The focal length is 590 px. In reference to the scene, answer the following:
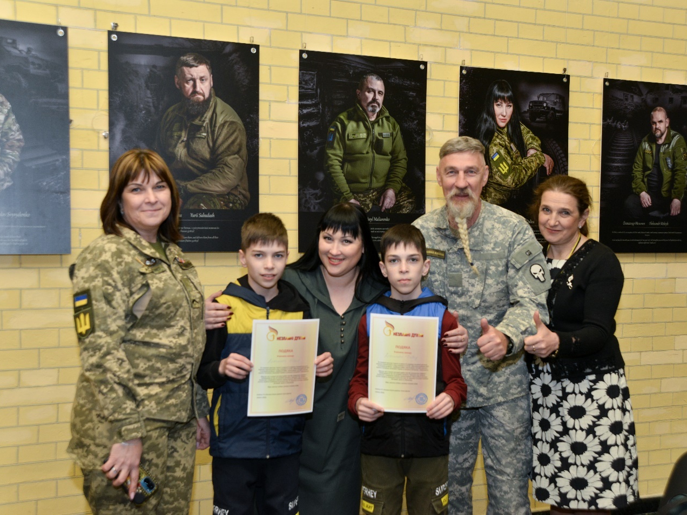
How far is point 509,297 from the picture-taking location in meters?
2.93

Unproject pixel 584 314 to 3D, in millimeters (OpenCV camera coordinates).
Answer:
(1197, 283, 2887)

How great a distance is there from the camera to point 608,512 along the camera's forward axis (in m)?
2.94

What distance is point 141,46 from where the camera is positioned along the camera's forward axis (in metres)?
3.63

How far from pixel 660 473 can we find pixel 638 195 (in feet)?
7.65

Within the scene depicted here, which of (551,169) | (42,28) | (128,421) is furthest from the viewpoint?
(551,169)

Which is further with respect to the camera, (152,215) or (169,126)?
(169,126)

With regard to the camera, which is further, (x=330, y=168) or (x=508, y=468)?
(x=330, y=168)

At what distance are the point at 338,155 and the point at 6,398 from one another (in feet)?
8.38

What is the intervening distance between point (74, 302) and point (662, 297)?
4514 millimetres

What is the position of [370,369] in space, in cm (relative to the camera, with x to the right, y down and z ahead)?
(12, 47, 248)

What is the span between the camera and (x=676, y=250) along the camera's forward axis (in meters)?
4.81

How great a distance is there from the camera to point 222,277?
3.92 meters

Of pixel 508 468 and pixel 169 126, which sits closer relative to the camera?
pixel 508 468

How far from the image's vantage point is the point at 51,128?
351 centimetres

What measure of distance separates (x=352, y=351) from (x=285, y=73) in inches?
84.4

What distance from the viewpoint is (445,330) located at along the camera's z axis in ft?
8.34

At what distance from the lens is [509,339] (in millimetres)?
2621

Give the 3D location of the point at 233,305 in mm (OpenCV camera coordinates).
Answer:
(-468, 205, 2506)

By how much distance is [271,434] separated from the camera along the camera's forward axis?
8.02 ft

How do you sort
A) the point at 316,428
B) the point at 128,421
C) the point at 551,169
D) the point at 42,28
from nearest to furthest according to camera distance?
the point at 128,421, the point at 316,428, the point at 42,28, the point at 551,169

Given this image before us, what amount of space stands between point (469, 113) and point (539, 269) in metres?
1.82

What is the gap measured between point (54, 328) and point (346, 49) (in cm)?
261
